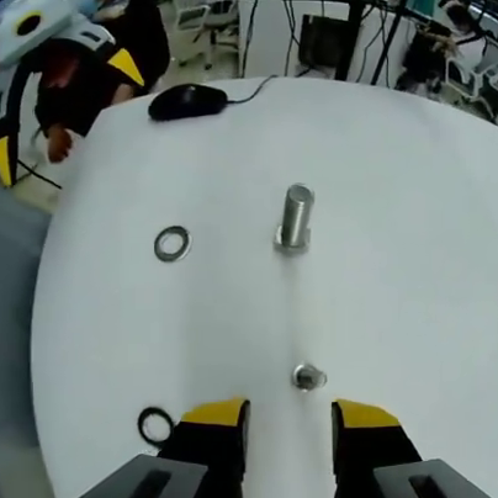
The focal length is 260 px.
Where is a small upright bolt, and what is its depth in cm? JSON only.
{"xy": [303, 377], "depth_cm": 18.3}
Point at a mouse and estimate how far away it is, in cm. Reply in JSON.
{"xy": [190, 101], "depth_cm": 25.6}
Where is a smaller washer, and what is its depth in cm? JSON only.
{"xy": [155, 424], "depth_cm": 16.6}
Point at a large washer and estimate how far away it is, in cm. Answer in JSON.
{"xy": [173, 245], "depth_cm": 21.3}
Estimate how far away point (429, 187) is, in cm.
25.8
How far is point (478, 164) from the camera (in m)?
0.29
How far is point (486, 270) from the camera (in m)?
0.23
